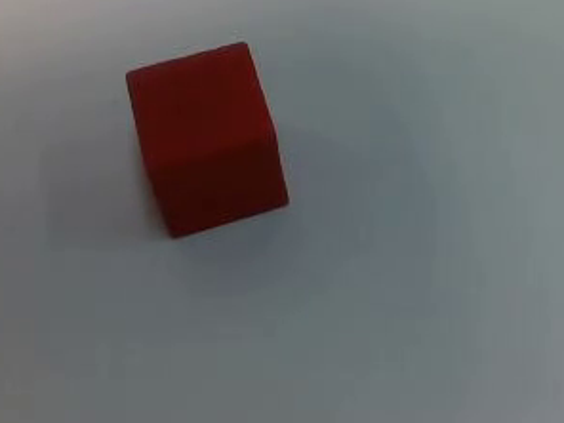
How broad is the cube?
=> 50 millimeters.
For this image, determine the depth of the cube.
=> 431 millimeters.
